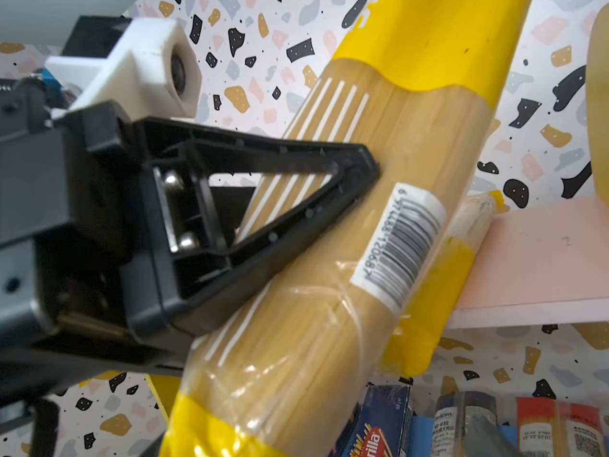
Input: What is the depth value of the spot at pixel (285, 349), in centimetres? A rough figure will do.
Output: 8
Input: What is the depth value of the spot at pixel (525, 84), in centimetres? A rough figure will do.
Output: 41
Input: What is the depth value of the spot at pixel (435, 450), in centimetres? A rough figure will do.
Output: 37
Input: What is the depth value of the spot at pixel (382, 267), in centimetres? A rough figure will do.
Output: 9
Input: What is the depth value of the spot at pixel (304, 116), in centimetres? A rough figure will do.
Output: 13
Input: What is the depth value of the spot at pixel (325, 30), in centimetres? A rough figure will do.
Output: 54
